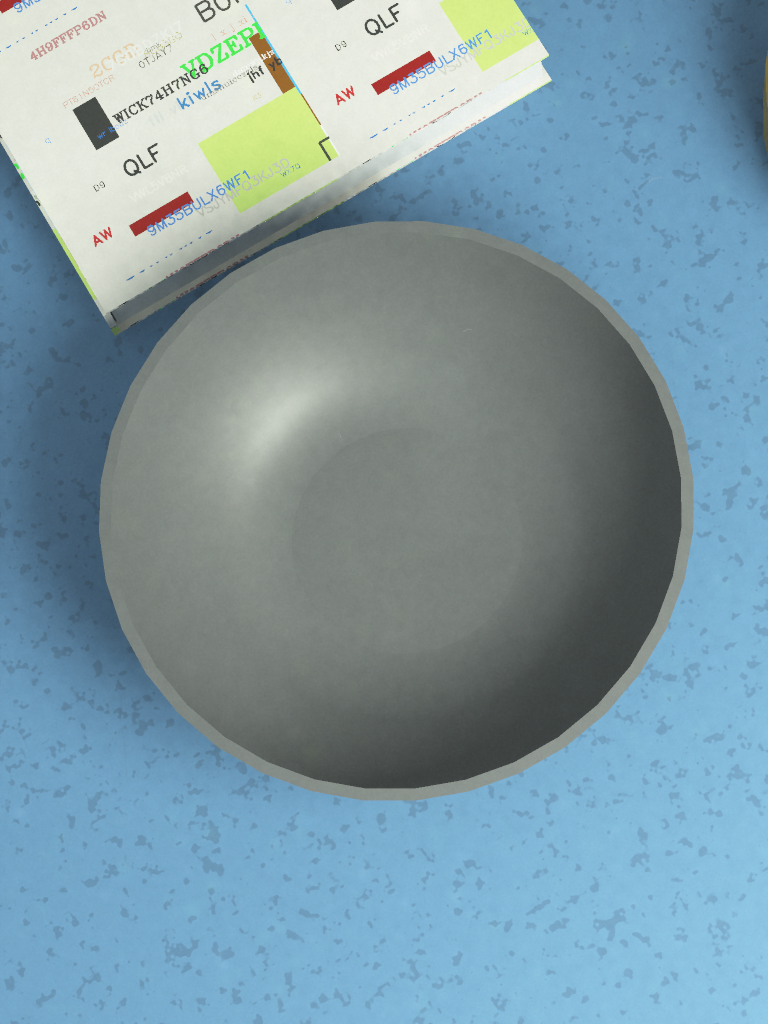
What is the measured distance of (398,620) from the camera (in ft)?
2.740

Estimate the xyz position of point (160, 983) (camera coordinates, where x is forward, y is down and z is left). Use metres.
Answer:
(0.823, 0.120, 0.057)

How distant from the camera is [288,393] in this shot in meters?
0.845

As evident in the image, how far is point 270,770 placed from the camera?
31.09 inches

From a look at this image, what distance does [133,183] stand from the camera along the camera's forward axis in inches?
33.62

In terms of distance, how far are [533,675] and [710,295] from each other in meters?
0.115

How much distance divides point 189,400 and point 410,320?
0.062m

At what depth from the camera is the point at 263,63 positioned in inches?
33.81

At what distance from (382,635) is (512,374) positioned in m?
0.076

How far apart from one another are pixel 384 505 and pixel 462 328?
51mm

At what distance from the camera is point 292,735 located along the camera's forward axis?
812 mm

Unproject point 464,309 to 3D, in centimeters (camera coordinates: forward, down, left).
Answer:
(83.6, -5.3, -2.1)

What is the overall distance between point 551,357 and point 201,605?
111mm

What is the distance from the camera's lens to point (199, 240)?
0.849 m

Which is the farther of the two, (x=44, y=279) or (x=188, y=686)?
(x=44, y=279)

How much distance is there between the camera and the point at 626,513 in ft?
2.696

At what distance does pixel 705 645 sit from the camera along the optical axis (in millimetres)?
831

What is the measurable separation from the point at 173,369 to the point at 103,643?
3.02 inches

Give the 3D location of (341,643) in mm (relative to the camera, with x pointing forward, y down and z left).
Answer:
(835, 34, 11)
